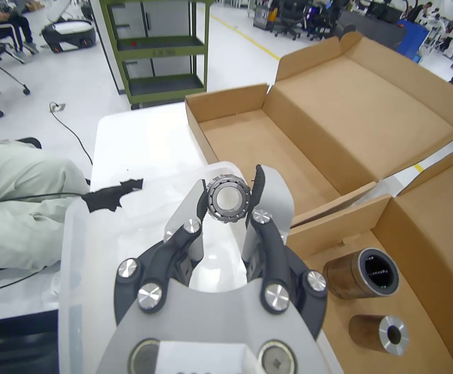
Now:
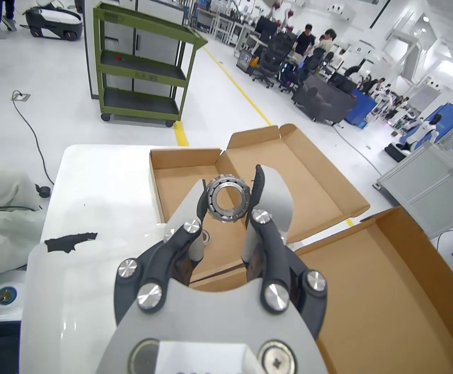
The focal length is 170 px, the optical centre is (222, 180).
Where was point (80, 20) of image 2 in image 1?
[91, 25]
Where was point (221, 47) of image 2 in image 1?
[232, 12]
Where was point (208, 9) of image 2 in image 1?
out of view
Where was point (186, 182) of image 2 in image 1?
[232, 132]
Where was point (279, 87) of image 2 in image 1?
[307, 36]
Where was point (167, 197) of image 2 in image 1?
[215, 149]
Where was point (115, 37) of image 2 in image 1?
[126, 22]
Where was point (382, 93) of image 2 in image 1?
[431, 20]
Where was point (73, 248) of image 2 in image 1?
[118, 204]
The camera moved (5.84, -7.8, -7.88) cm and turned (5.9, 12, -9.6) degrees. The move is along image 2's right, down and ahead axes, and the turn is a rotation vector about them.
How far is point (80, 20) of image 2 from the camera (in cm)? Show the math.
Match in image 1: (91, 25)
Lens distortion: too large to triangulate
Depth by eye ≈ 201.8 cm
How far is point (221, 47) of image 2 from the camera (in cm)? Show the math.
Match in image 1: (232, 12)
Lens distortion: too large to triangulate
Depth by eye ≈ 415.4 cm
